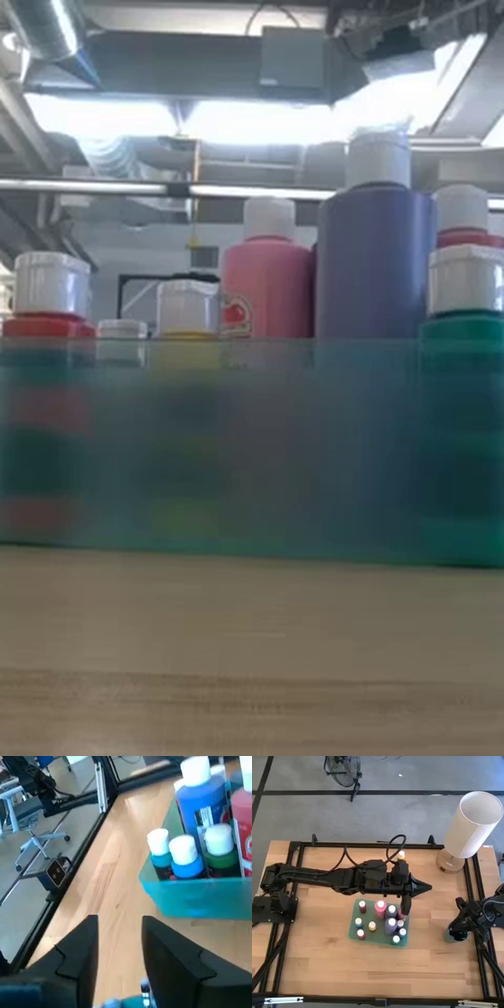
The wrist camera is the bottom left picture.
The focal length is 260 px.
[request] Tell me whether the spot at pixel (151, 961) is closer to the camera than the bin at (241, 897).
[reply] yes
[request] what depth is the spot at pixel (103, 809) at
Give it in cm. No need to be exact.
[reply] 72 cm
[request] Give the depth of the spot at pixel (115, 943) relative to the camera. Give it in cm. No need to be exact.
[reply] 34 cm
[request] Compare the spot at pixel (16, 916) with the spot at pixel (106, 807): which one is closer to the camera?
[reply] the spot at pixel (106, 807)
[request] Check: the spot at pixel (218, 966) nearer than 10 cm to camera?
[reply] yes
